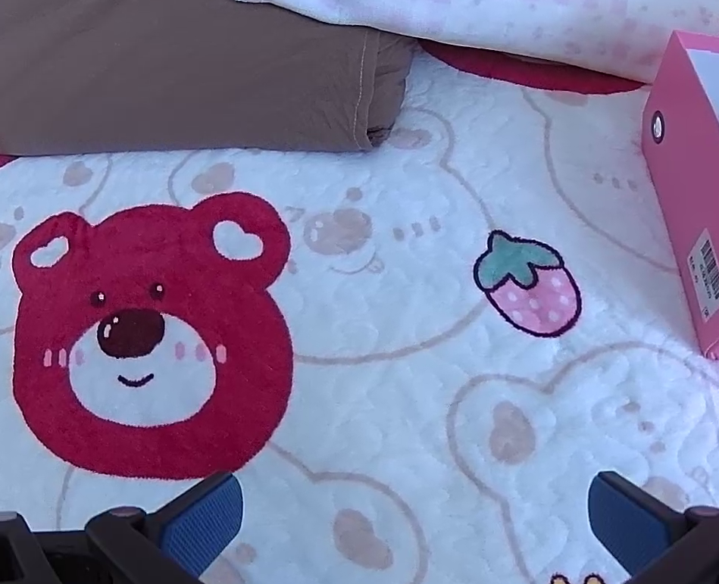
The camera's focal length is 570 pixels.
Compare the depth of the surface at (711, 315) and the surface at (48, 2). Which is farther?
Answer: The surface at (48, 2)
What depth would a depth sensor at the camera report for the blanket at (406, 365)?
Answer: About 341 mm
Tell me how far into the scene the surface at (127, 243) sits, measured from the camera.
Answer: About 407 mm
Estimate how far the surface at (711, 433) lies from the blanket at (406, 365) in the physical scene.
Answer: About 197 mm
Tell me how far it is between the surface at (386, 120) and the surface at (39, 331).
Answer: About 311 mm
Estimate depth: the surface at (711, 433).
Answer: About 289 mm
